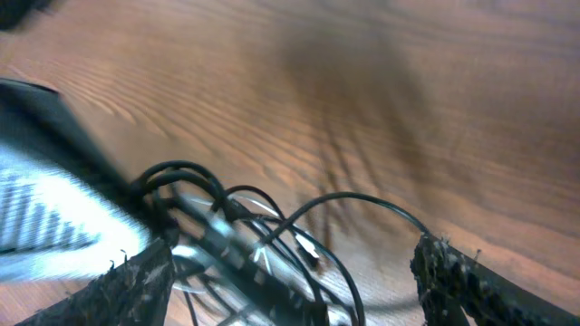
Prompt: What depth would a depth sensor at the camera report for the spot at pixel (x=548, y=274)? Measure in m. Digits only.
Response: 0.223

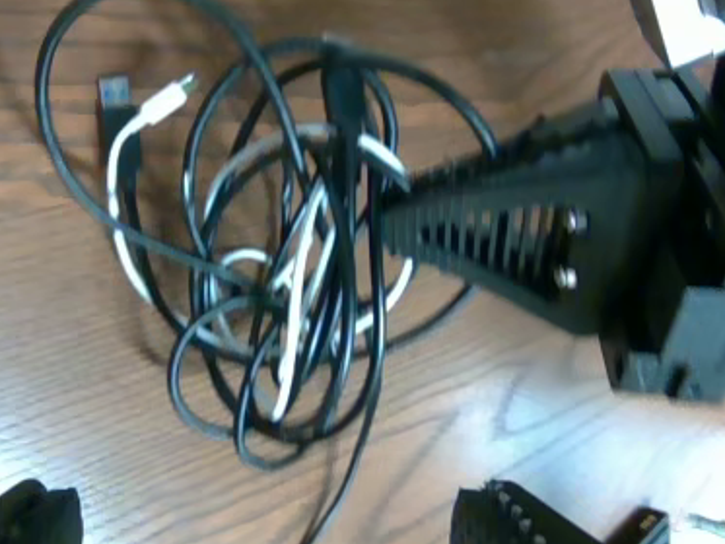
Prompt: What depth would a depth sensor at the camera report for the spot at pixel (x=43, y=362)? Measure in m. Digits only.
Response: 0.239

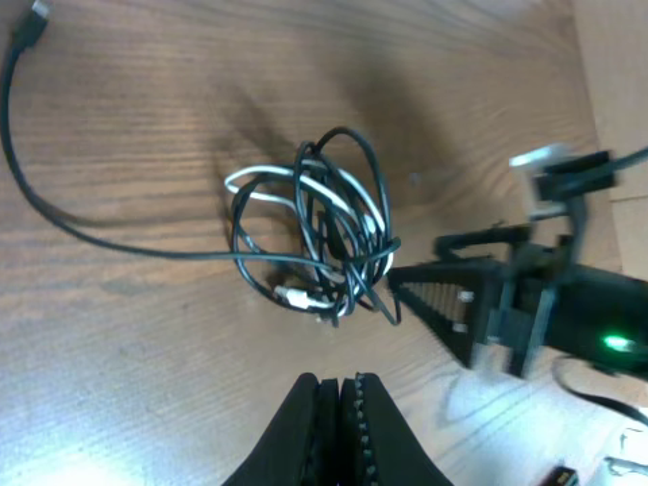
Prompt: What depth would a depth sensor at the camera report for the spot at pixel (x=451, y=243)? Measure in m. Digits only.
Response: 0.345

